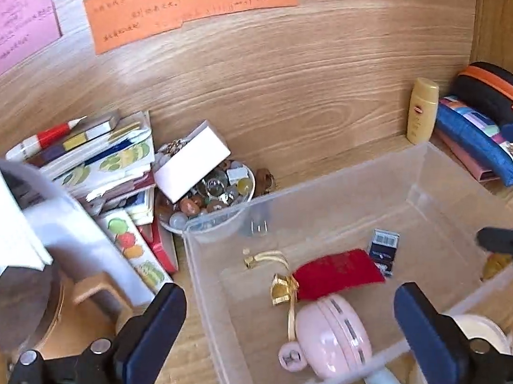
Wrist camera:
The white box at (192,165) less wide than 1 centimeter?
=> Nope.
